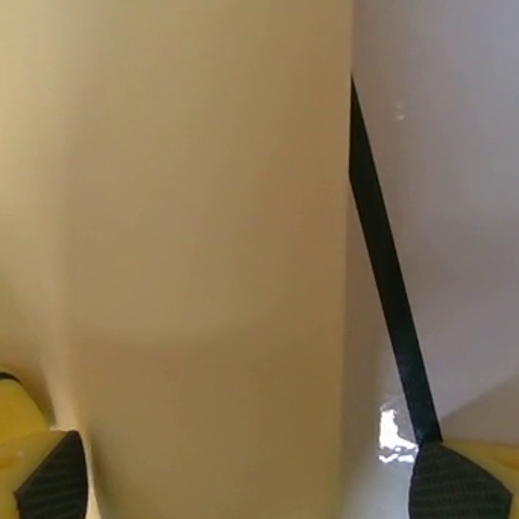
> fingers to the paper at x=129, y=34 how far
6.8 centimeters
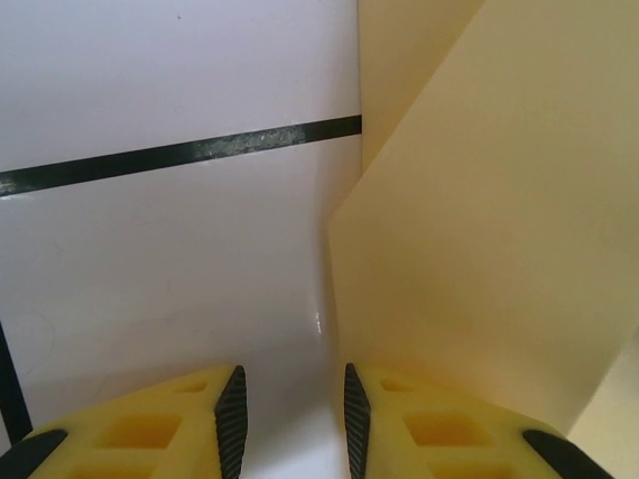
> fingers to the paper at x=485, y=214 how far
5.2 centimeters
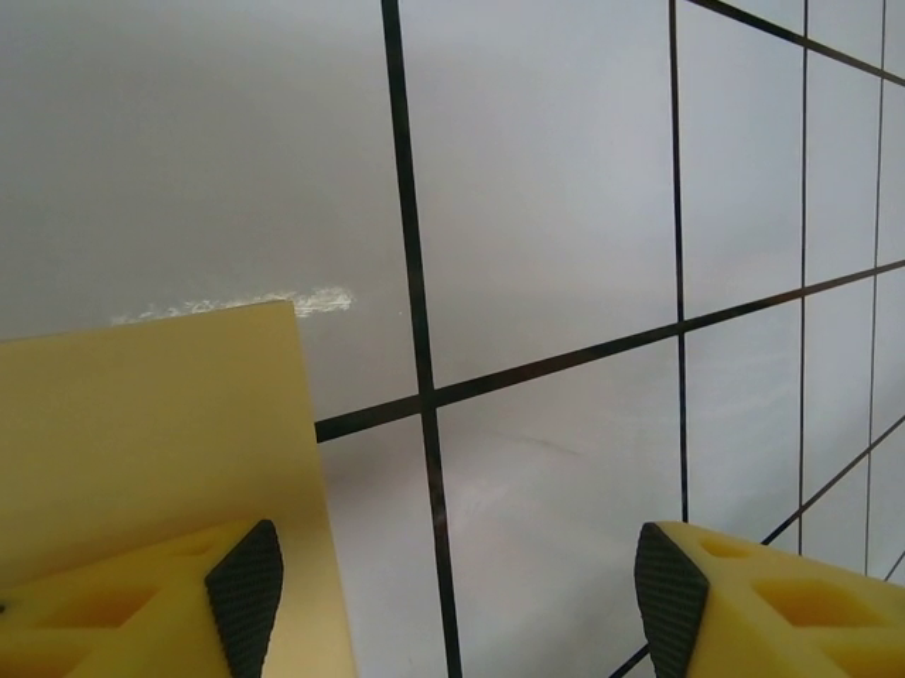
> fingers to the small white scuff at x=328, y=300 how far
4.8 centimeters
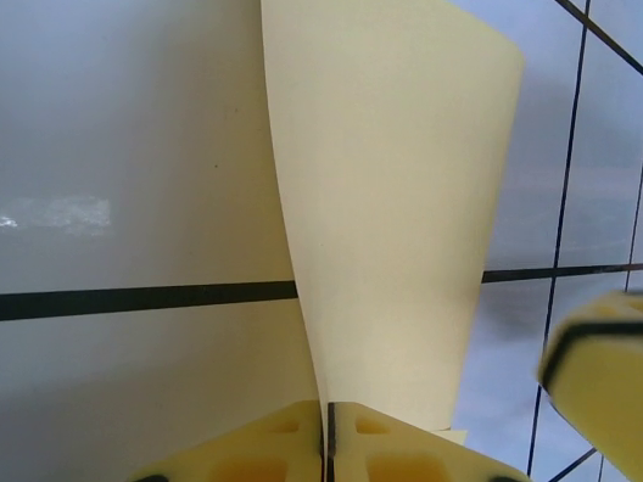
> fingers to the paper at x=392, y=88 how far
7.7 centimeters
